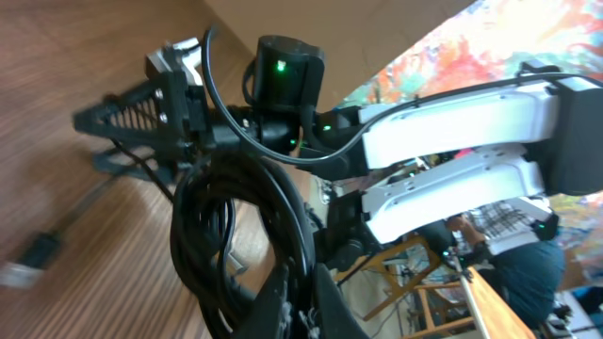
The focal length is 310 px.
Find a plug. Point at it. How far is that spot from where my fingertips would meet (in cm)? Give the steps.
Where the fingertips would meet: at (298, 278), depth ≈ 9.5 cm
Plug: at (22, 272), depth ≈ 24.0 cm
Ahead = object depth - fingertip depth = 24.0 - 9.5 = 14.5 cm
Right of the fingertips ≈ -22.1 cm
Down from the fingertips ≈ 4.7 cm
Straight-line distance = √(ahead² + right² + down²) = √(14.5² + (-22.1)² + 4.7²) = 26.8 cm
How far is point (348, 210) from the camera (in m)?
0.410
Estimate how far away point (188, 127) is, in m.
0.240
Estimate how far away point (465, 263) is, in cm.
144.1
